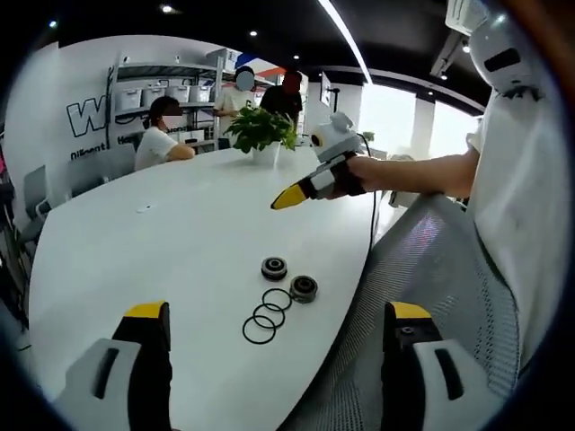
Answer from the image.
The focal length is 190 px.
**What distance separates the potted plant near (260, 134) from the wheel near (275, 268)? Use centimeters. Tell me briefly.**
75.7 centimetres

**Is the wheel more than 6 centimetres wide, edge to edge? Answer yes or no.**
No

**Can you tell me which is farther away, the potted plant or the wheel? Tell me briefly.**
The potted plant is further.

